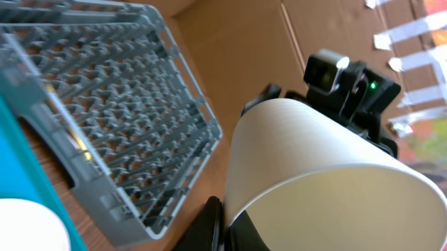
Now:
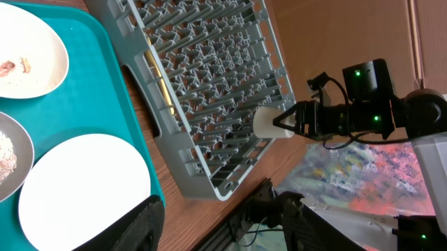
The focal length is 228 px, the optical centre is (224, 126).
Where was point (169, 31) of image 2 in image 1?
[74, 74]
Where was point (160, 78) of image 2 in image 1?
[68, 124]
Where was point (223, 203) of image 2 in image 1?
[160, 241]
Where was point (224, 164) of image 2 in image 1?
[155, 200]
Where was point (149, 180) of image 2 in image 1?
[67, 239]
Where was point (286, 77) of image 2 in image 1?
[206, 104]
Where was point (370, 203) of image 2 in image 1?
hidden
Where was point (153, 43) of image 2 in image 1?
[56, 89]
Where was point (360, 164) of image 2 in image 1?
hidden
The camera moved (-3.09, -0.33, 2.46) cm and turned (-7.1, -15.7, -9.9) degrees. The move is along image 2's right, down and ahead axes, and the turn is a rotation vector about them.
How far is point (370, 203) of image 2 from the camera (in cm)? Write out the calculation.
In image 1: hidden, so can't triangulate
Depth ≈ 97.6 cm
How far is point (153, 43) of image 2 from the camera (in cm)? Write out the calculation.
In image 1: (56, 89)
Lens distortion: small
Without the rotation = (56, 89) rotated by (7.1, 15.7, 9.9) degrees = (144, 46)
Disparity in x = 144 - 153 = -9 px, too small to triangulate
Depth ≈ 46.8 cm
